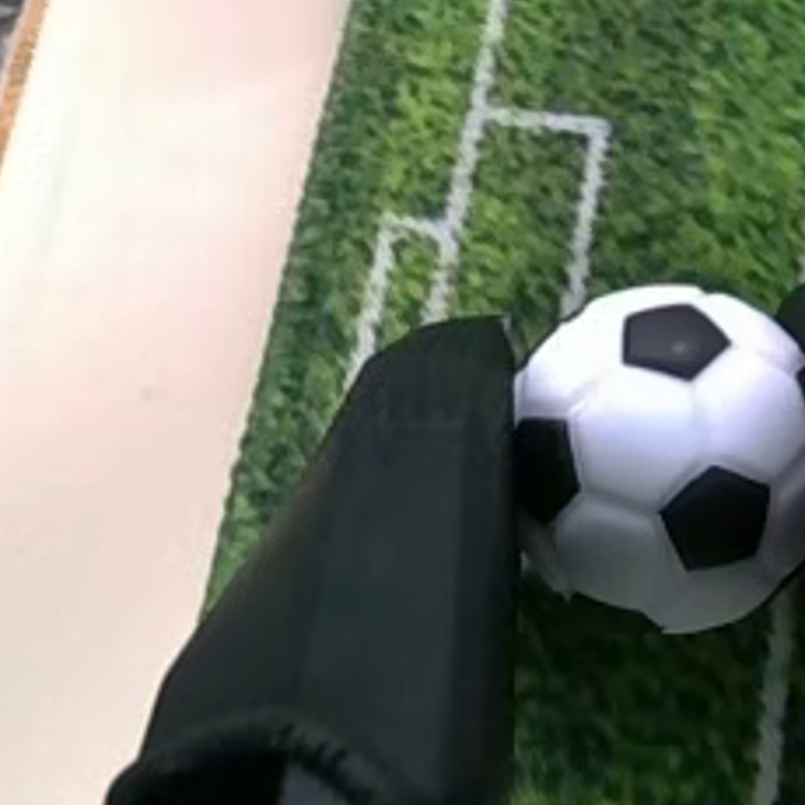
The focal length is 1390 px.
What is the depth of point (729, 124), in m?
0.114
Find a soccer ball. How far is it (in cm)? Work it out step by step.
Position in the image: (670, 453)
Opposite edges: (662, 284), (681, 630)
Size in pixels = √((681 - 662)² + (630 - 284)²) = 347 px
Real size ≈ 2.2 cm
Distance = focal length × real size / size in pixels = 1390 × 2.2 / 347 = 8.8 cm
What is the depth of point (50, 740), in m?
0.103
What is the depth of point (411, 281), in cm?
11.1
